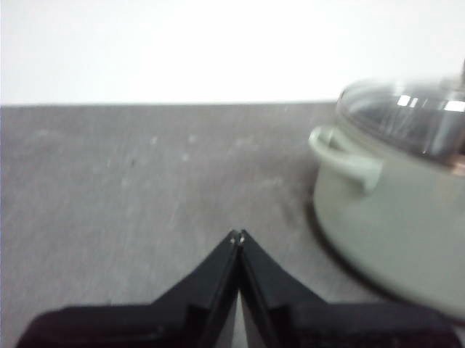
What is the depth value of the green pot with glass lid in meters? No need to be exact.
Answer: 0.25 m
